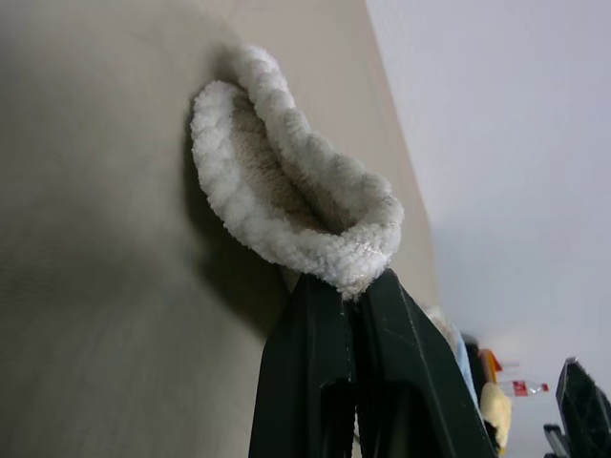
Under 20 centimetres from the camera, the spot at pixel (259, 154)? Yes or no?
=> Yes.
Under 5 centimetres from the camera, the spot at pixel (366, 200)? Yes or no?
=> No.
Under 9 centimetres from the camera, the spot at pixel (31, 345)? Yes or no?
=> Yes.
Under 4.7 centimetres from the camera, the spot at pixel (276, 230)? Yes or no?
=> No.
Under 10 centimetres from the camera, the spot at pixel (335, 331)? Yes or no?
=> Yes.
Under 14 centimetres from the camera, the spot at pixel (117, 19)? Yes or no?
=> Yes.
